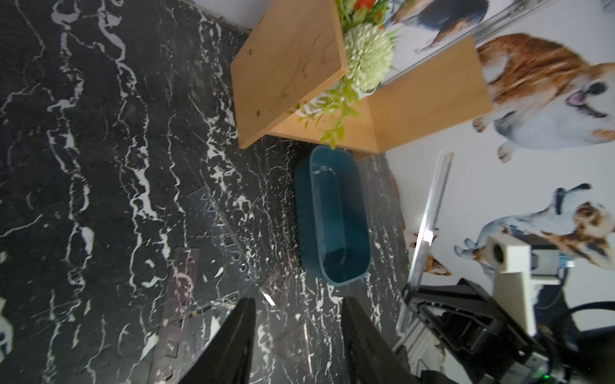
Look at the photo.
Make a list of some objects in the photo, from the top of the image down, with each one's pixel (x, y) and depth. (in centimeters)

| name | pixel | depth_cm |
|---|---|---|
| artificial flower plant | [368, 49] | 22.8 |
| wooden shelf | [296, 53] | 25.5 |
| teal plastic container | [335, 244] | 47.4 |

